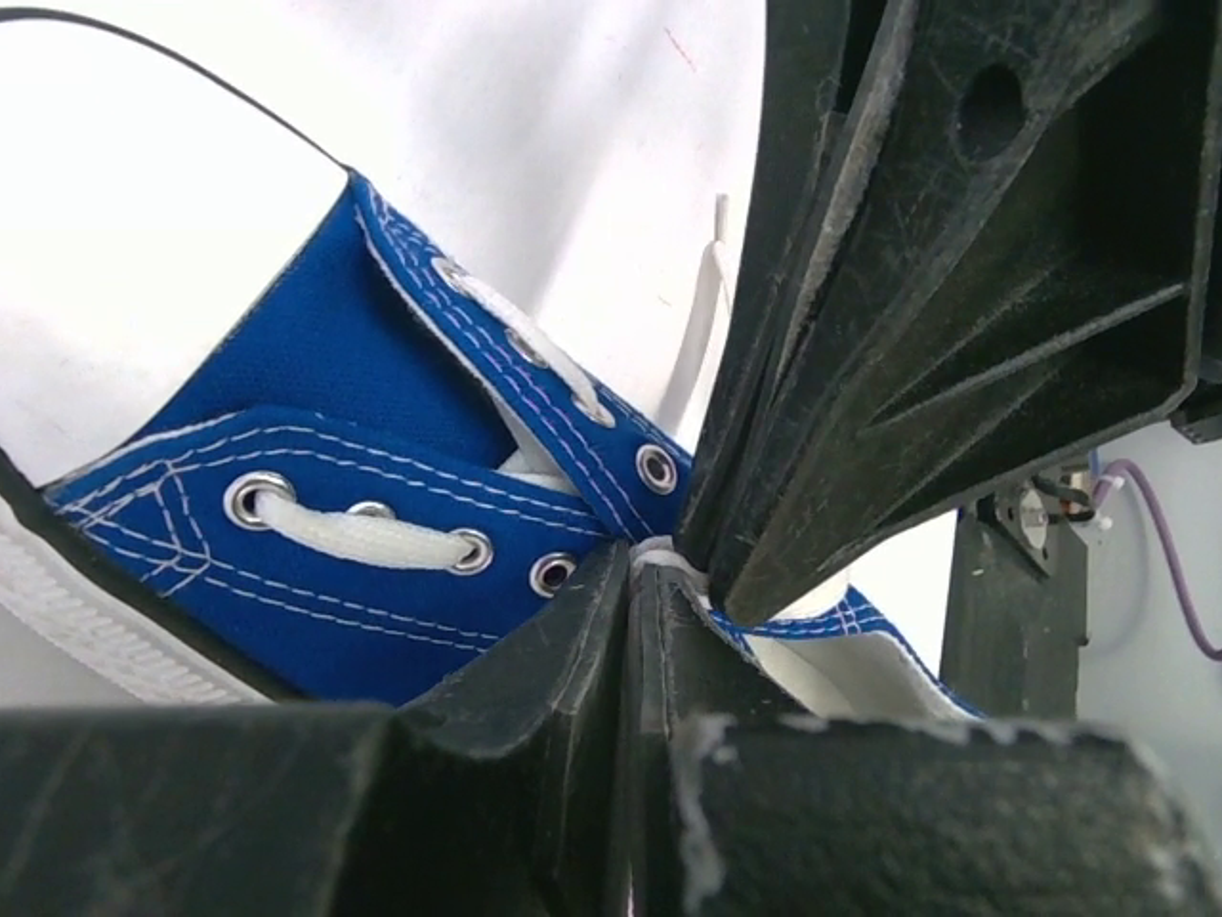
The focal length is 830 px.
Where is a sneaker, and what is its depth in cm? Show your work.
Pixel: (243, 440)
Edge pixels: (12, 611), (371, 184)
Span in pixels = sqrt((371 - 12)^2 + (611 - 184)^2) = 558 px
Real span: about 8.4 cm
Depth = focal length * real span / span in pixels = 830 * 8.4 / 558 = 12.5 cm
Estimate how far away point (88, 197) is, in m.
0.11
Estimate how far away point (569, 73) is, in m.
0.24
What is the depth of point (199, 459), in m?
0.12
